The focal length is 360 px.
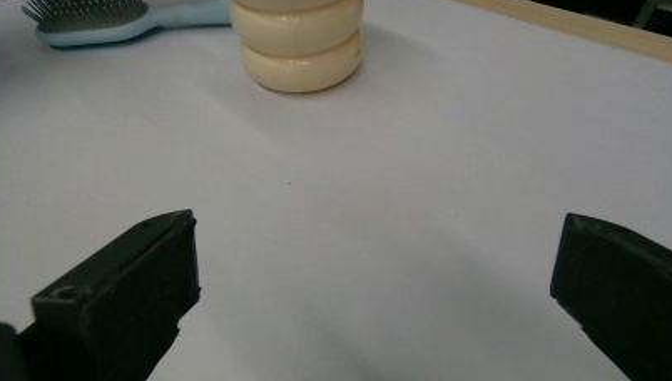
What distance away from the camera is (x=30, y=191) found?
246 mm

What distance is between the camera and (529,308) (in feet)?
0.56

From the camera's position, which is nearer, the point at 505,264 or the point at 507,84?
the point at 505,264

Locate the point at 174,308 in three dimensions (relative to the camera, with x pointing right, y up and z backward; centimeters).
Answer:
(-3.4, -2.5, -7.7)

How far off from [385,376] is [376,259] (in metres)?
0.06

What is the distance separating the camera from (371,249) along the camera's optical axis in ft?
0.65

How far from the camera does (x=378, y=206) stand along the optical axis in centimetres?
21.7

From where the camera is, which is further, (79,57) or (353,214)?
(79,57)

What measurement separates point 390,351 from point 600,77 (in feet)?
0.90

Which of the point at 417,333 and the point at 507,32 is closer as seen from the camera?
the point at 417,333

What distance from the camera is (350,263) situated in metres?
0.19

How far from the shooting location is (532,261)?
0.612 ft

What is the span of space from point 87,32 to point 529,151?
40.8 cm

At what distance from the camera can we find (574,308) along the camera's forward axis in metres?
0.08

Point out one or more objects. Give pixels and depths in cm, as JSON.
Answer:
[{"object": "brush", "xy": [101, 19], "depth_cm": 36.1}]

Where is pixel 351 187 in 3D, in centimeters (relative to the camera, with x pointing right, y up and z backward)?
(1.0, 0.2, -22.8)

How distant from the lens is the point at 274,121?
0.904 feet

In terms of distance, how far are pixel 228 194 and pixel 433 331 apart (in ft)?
0.48
